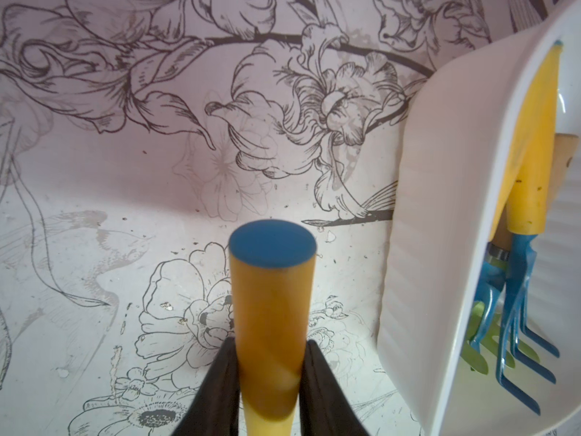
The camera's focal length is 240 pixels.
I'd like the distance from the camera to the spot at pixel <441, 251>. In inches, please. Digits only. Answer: 5.0
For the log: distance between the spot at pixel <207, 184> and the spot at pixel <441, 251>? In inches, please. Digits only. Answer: 4.9
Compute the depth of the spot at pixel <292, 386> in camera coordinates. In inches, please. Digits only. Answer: 3.0
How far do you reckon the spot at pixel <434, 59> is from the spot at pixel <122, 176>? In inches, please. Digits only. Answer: 7.4
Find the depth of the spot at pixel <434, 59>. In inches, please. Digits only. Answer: 6.0
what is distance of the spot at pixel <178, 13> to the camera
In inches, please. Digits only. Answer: 4.1
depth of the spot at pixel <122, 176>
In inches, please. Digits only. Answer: 4.5
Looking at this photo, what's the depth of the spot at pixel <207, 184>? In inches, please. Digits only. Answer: 5.1
